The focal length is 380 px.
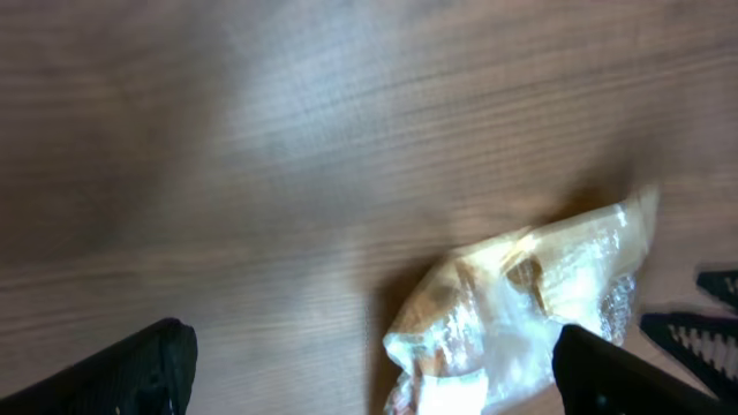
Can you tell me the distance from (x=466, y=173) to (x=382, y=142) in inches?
2.30

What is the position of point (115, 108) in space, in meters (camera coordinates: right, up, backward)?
(-0.112, 0.044, -0.164)

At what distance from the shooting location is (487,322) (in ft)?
0.743

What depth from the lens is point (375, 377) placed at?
247 millimetres

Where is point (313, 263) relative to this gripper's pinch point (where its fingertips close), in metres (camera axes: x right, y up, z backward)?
(-0.031, 0.002, -0.117)

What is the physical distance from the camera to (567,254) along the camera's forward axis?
0.239 m

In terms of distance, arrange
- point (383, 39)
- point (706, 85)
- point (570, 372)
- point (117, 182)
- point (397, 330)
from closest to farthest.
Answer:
point (570, 372) → point (117, 182) → point (383, 39) → point (397, 330) → point (706, 85)

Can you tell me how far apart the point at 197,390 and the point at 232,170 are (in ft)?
0.418

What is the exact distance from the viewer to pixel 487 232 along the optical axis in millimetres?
245

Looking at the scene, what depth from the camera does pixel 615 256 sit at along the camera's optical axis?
0.820 feet

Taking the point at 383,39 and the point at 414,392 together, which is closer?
the point at 383,39

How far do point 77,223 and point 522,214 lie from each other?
0.820 feet

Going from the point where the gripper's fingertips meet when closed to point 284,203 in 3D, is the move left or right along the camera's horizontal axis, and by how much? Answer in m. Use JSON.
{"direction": "left", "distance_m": 0.044}

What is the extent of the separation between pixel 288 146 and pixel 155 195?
67mm

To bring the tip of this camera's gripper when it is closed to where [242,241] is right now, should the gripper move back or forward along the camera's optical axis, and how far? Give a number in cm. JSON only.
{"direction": "forward", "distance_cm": 10.1}

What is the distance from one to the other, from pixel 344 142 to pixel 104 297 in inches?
5.59

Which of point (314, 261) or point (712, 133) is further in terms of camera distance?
point (712, 133)

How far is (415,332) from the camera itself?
21.4 cm

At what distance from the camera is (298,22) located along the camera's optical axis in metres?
0.178

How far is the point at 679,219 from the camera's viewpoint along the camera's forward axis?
303 millimetres

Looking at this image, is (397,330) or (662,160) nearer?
(397,330)

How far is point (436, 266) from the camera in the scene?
0.785 feet

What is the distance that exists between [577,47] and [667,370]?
1.057ft

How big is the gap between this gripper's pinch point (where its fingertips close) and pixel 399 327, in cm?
13.2

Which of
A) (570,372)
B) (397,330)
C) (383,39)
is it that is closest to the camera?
(570,372)

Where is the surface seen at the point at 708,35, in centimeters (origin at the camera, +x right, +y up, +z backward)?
(23.8, 12.2, -26.2)

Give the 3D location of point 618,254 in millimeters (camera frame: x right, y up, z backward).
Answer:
(168, -31, -252)
